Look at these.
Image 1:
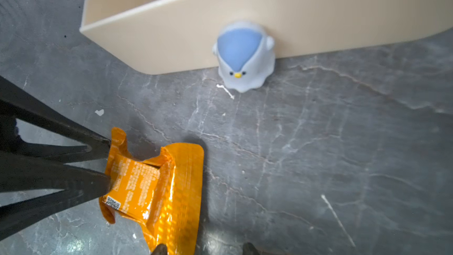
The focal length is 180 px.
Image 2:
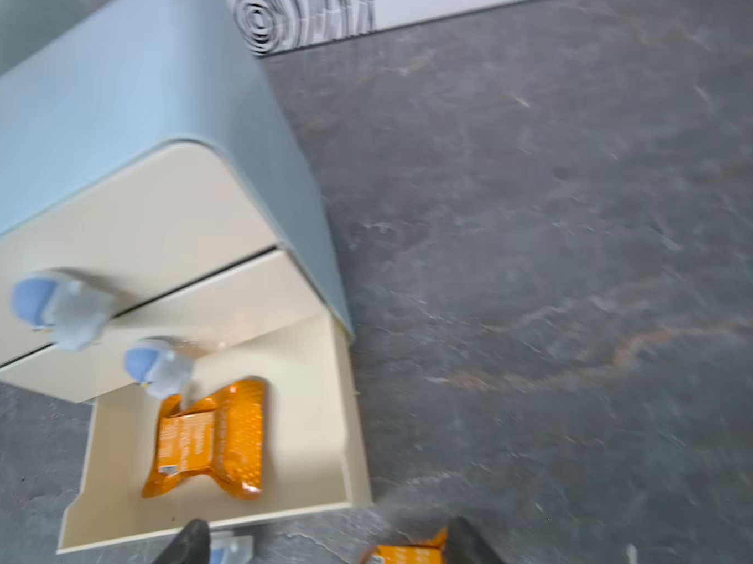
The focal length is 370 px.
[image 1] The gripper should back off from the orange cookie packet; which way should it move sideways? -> right
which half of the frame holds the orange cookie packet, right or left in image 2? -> left
